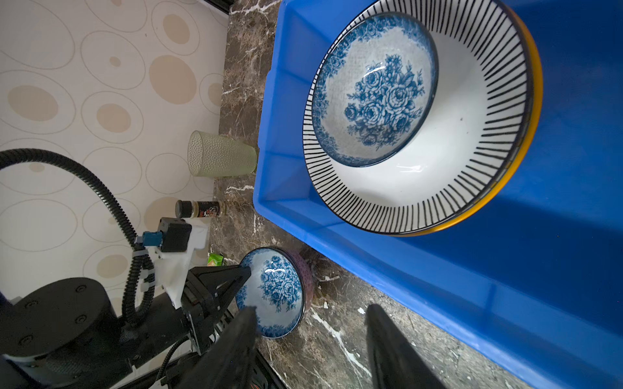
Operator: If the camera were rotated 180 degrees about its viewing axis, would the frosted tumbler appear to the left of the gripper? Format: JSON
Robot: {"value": "no"}
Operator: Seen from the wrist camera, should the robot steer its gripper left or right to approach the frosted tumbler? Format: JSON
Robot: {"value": "left"}
